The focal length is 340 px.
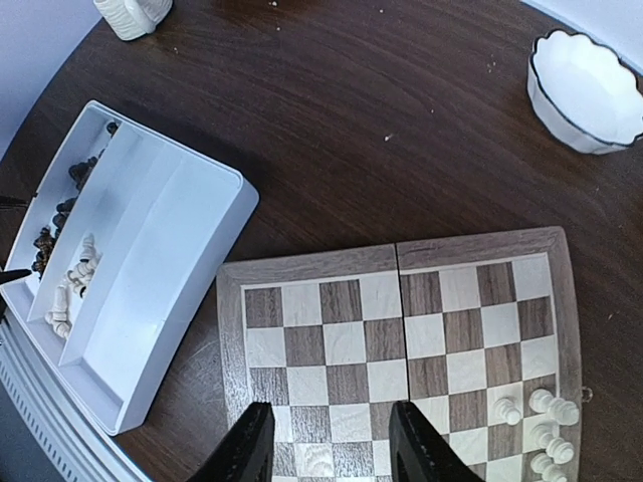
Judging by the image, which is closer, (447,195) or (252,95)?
(447,195)

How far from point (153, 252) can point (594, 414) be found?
442 millimetres

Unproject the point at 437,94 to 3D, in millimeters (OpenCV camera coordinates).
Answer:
(107, -139, 298)

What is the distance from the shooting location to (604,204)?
0.249 m

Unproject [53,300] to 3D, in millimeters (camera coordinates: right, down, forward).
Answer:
(-323, 74, 309)

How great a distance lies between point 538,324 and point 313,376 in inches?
6.82

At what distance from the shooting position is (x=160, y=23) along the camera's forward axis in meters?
0.396

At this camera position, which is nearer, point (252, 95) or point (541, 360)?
point (541, 360)

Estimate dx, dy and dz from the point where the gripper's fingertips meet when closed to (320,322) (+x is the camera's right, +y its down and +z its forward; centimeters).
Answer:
(-0.6, 0.7, 15.2)

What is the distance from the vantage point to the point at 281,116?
318 millimetres

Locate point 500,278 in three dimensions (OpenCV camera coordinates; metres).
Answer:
(0.130, 0.030, 0.230)

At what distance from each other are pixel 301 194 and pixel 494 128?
19.1cm

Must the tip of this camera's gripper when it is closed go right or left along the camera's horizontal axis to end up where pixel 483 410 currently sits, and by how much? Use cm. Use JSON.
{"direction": "right", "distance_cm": 11.4}

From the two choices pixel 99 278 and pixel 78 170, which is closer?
pixel 99 278

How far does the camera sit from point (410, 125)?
295mm

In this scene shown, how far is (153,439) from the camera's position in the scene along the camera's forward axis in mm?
265

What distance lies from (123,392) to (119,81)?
39.5 centimetres

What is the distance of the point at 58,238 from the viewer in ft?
0.965

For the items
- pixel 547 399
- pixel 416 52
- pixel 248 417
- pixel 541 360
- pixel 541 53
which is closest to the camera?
pixel 248 417

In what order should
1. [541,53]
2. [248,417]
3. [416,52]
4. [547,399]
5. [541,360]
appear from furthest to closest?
[416,52] > [541,53] > [541,360] > [547,399] > [248,417]

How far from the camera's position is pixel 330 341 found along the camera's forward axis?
0.787ft

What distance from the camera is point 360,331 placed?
238mm

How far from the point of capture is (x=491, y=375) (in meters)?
0.215

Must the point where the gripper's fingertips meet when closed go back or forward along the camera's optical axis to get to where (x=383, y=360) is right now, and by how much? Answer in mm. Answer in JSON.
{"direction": "forward", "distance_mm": 138}

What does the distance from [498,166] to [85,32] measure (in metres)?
0.701

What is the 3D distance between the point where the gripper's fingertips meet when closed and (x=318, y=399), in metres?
0.153

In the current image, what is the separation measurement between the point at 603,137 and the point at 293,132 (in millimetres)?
314
